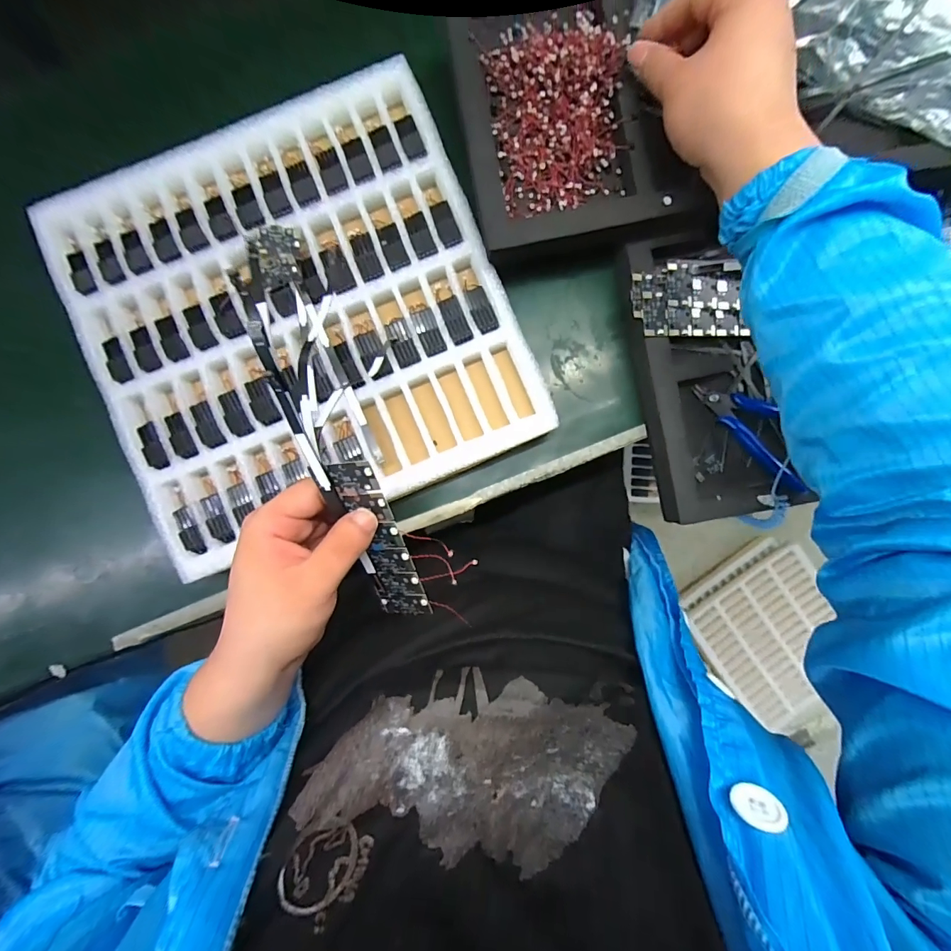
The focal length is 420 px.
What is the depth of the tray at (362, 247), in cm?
35.7
